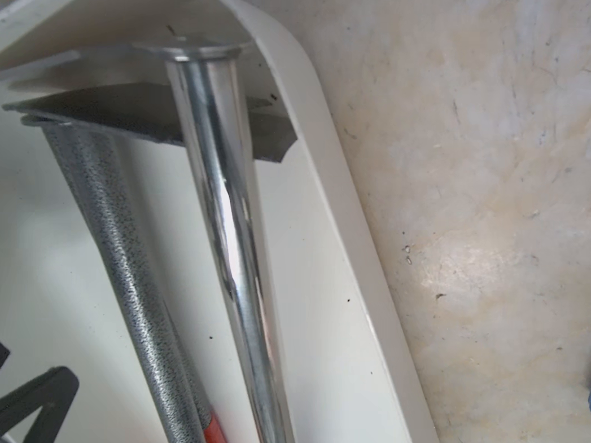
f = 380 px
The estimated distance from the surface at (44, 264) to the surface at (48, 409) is 130 millimetres.
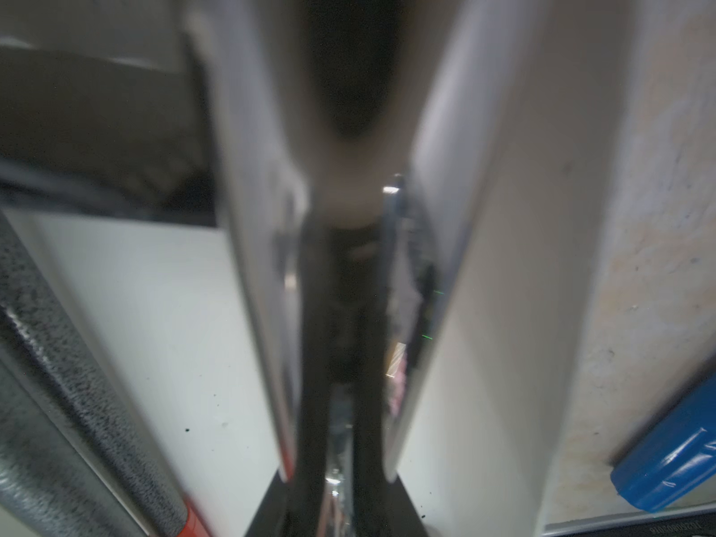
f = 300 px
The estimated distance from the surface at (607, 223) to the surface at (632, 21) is 60 millimetres.
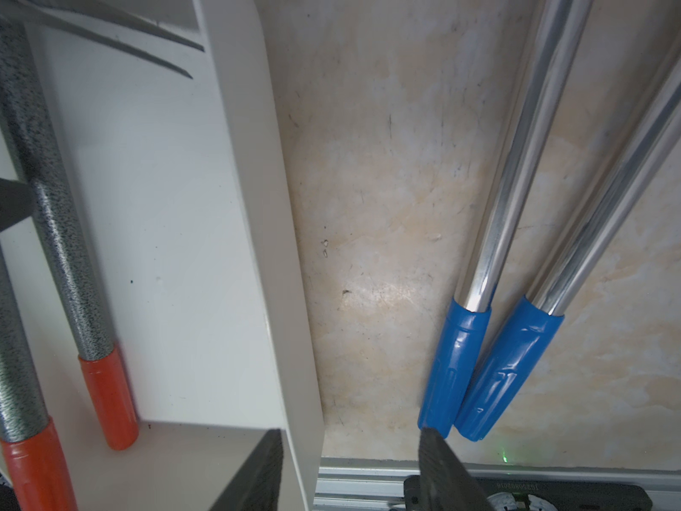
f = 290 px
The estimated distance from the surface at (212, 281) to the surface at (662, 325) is 309 millimetres.
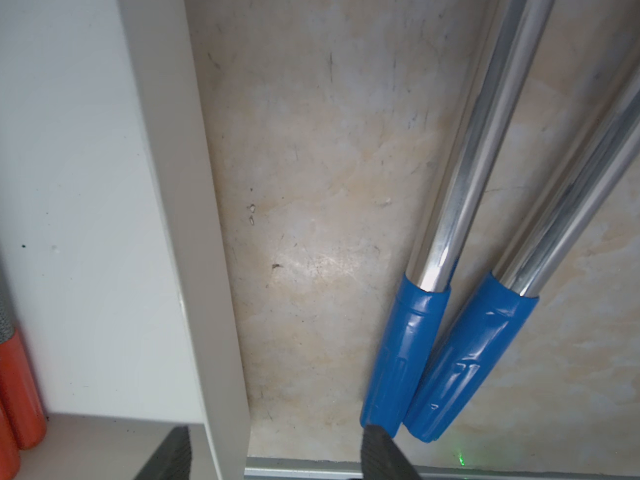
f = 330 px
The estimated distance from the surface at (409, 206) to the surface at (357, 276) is 49 millimetres.
